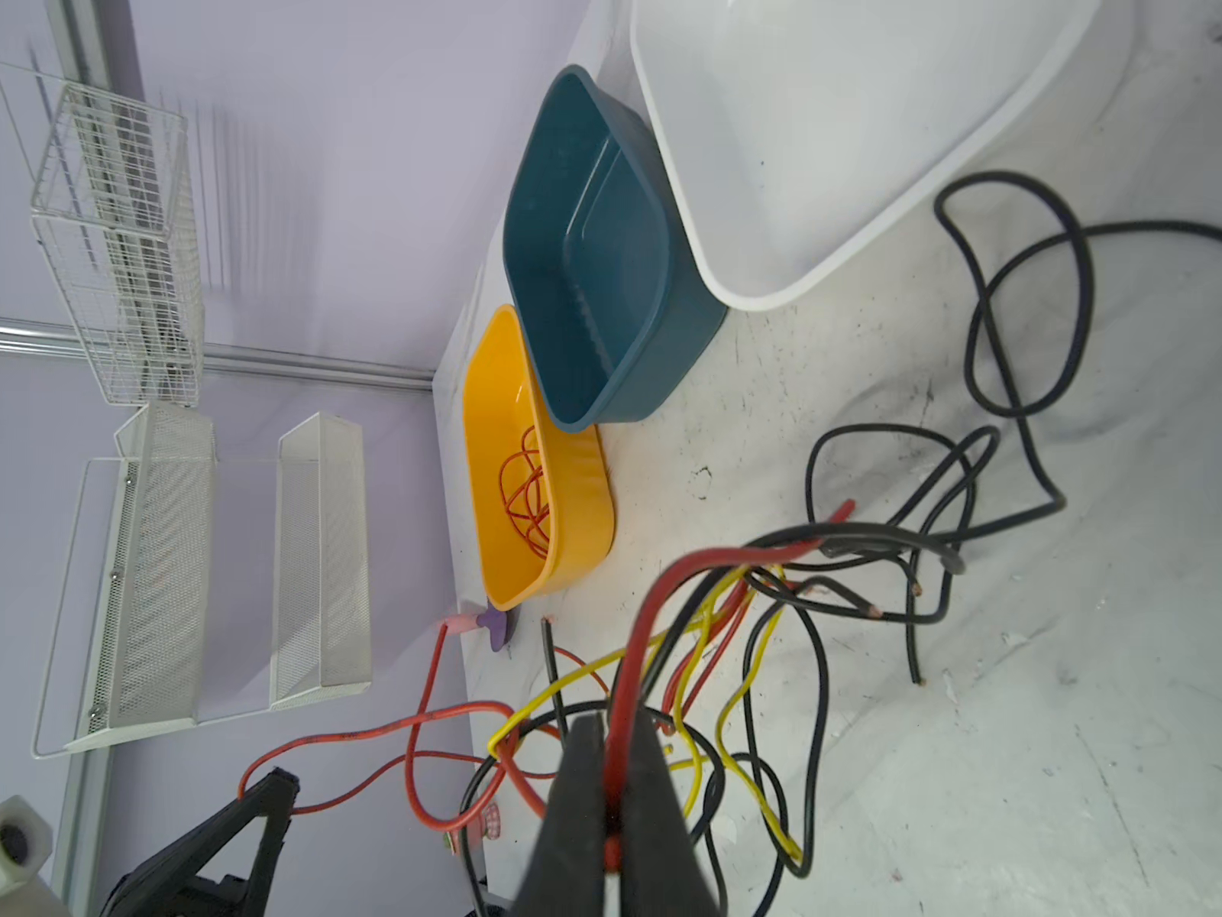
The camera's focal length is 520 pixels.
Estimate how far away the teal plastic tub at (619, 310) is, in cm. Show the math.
Actual span ≈ 25.1 cm
Edges: (541, 106), (655, 408)
Apparent span = √((655 − 541)² + (408 − 106)²) = 323 px
Distance from the camera = focal length × actual span ÷ apparent span = 520 × 25.1 ÷ 323 = 40.4 cm
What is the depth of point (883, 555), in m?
0.232
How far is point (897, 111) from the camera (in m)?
0.237
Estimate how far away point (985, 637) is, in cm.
20.3
